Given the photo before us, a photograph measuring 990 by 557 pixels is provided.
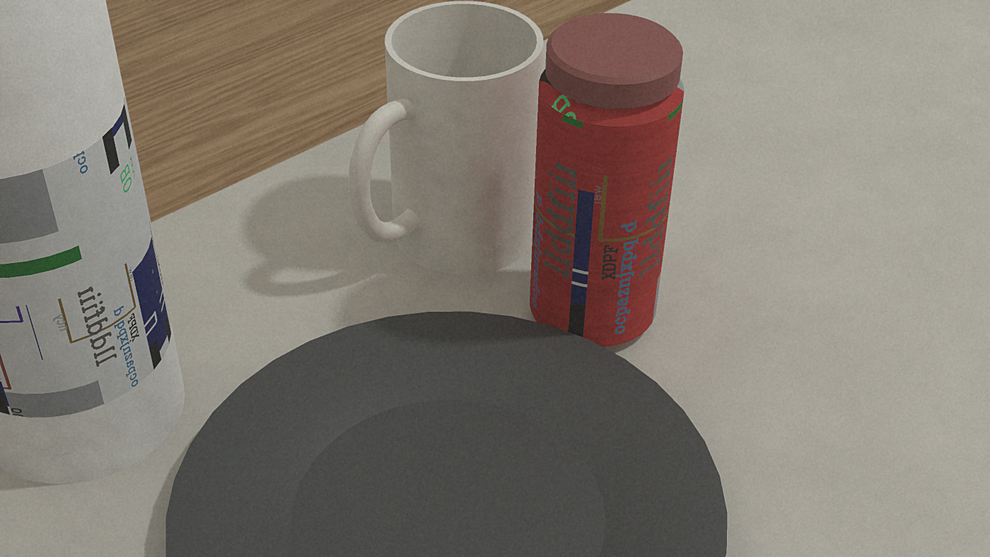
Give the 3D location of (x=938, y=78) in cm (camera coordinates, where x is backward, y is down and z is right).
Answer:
(-78.6, -12.3, 27.3)

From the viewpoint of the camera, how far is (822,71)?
790mm

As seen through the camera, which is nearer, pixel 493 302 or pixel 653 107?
pixel 653 107

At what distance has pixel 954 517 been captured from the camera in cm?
52.4

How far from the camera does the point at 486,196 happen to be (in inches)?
23.91

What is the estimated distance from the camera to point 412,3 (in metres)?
2.165

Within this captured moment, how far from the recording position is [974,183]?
0.702m

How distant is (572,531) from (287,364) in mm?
149

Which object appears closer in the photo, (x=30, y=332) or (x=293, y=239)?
(x=30, y=332)

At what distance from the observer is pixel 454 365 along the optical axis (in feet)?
1.882

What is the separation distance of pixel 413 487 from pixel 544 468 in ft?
0.182

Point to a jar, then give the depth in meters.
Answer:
[604,174], 0.526 meters

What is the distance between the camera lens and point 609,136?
51.4 centimetres

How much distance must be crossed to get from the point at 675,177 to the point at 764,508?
232mm

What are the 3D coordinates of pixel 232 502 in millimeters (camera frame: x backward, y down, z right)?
(-510, 90, -105)

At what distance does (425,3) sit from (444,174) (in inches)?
63.90

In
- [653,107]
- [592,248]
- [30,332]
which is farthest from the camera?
[592,248]

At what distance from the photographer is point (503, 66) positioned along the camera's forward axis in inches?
24.94
